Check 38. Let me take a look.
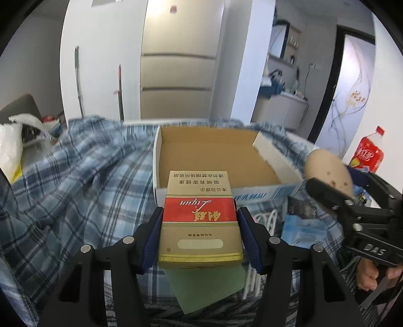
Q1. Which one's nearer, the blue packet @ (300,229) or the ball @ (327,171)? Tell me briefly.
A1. The ball, by the look of it.

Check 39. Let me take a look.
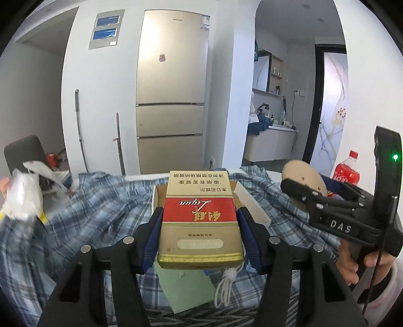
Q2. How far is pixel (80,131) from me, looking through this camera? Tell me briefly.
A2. About 1.264 metres.

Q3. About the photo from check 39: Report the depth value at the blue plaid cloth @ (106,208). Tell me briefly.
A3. 0.316 metres, roughly.

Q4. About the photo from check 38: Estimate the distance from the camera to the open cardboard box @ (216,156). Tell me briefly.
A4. Approximately 0.319 metres.

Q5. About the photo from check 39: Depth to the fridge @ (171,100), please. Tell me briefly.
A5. Roughly 1.049 metres from the viewpoint.

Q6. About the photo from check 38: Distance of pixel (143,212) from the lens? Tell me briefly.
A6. That's 0.194 metres.

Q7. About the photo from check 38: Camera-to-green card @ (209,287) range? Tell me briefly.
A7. Roughly 0.106 metres.

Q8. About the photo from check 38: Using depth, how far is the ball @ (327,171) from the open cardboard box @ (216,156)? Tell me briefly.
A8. ~0.225 metres

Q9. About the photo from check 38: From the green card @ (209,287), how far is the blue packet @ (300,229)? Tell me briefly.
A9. I'd say 0.136 metres.

